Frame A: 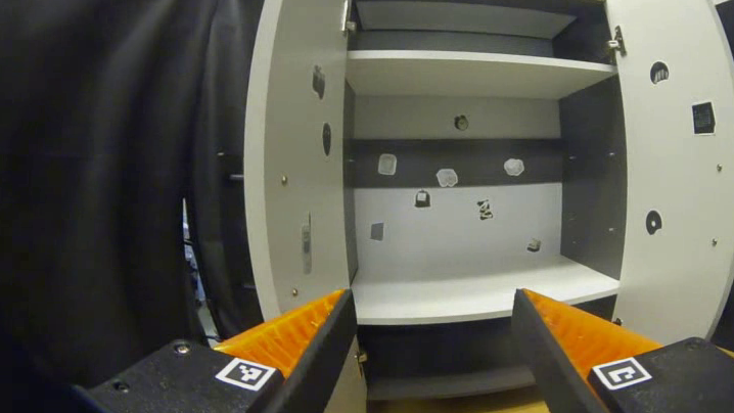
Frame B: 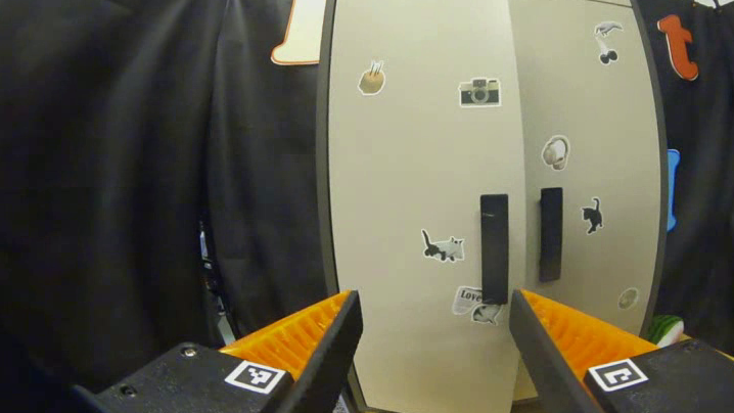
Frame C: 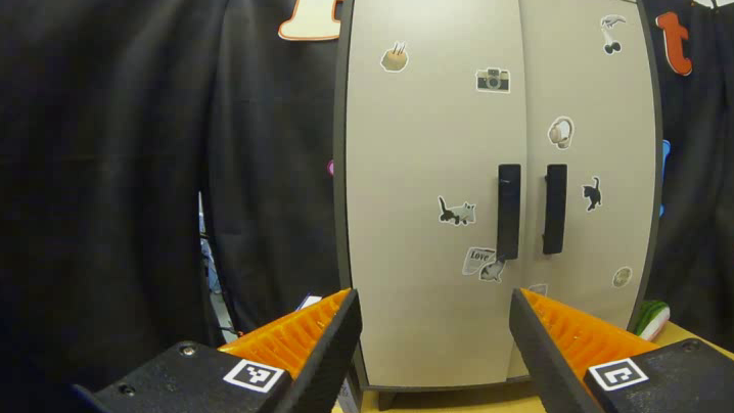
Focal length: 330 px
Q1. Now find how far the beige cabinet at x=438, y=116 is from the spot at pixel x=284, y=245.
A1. 24.5 inches

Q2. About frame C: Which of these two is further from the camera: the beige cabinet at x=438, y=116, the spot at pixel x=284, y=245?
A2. the spot at pixel x=284, y=245

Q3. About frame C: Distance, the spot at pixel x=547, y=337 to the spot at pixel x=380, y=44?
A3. 15.9 inches

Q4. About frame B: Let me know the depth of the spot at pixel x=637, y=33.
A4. 11.2 inches

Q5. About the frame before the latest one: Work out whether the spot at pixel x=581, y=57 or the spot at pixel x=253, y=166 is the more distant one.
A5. the spot at pixel x=253, y=166

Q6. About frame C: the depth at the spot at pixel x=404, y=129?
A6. 15.3 inches

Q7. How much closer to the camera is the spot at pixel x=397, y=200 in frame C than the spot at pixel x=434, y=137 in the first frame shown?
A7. 10.3 inches

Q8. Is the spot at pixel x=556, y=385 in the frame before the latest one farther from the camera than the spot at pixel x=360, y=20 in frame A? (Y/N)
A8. N

